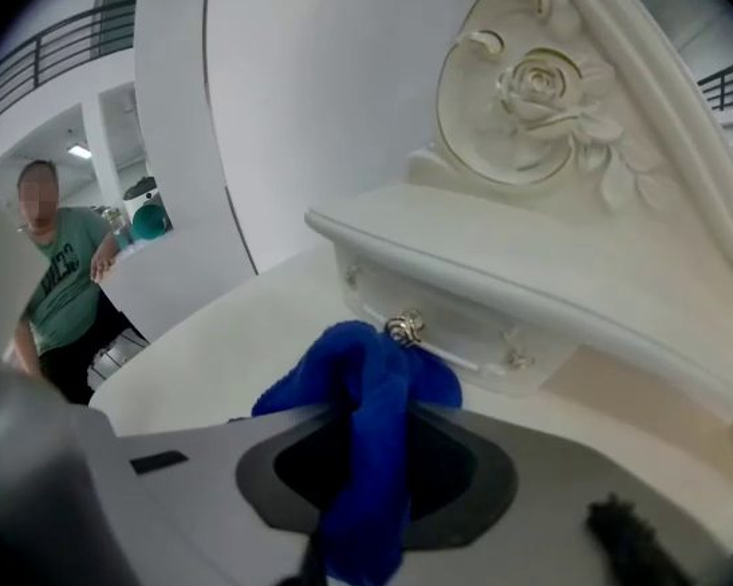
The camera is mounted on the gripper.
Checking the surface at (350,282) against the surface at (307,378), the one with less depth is the surface at (307,378).
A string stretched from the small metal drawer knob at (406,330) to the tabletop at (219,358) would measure 16 centimetres.
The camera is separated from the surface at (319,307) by 19 centimetres.
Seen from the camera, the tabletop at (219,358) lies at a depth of 15 centimetres.
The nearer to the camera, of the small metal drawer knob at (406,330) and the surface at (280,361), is the small metal drawer knob at (406,330).
